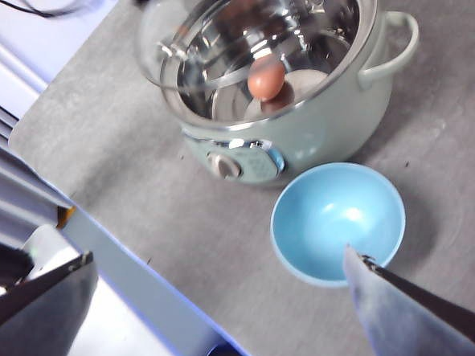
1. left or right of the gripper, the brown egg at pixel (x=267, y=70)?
right
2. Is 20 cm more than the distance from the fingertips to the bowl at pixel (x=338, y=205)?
no
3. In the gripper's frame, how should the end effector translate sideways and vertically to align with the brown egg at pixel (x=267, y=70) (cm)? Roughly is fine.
5 right / 5 up
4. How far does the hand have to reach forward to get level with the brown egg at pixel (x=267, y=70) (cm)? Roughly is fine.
32
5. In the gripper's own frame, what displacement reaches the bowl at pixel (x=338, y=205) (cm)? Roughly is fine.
12 right / 8 down / 24 forward
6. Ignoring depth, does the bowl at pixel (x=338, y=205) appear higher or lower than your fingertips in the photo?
higher
